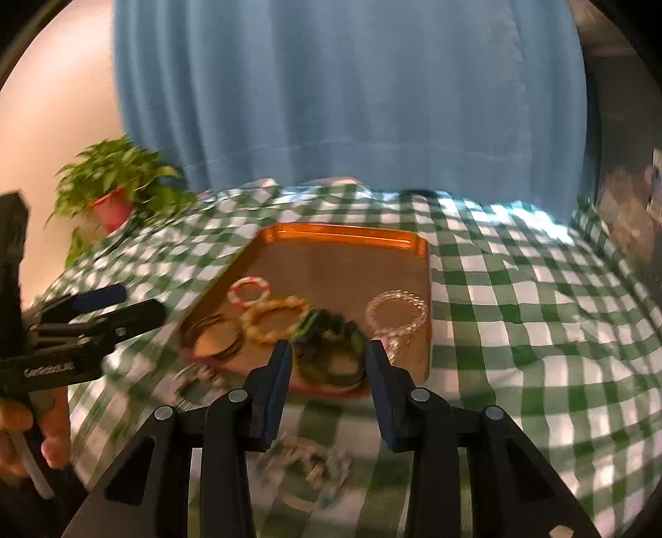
Input: Check which of the point at 456,110 and the point at 380,206 is farther from the camera. Tell me briefly.
Output: Farther: the point at 380,206
Input: in the picture how much farther away the point at 307,178 is than the point at 282,267
Tell me briefly.
Output: About 0.202 m further away.
Input: For the point at 442,370 and the point at 112,239, whose distance to the camera is larger? Tell me briefly.
Output: Farther: the point at 112,239
Input: distance the point at 282,267 and the point at 380,206
Tell me briefly.
Output: roughly 0.228 m
Input: camera to the point at 399,123 distance pls
Tell me briefly.
Output: Somewhere near 0.372 m.
